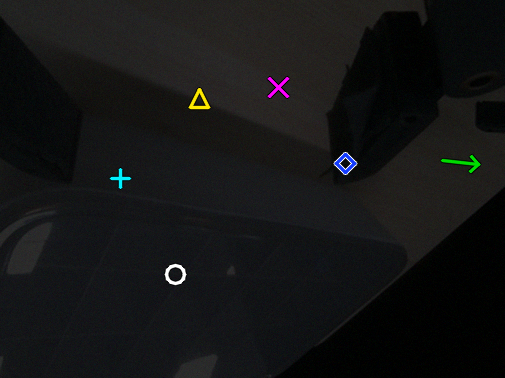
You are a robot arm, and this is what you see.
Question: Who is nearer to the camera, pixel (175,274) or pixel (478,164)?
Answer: Pixel (175,274).

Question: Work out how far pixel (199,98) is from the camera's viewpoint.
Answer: About 22.7 cm.

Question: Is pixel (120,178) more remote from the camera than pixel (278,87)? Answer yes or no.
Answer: No.

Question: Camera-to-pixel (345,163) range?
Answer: About 8.6 cm.

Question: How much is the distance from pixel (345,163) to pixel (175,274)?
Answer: About 18.6 cm.

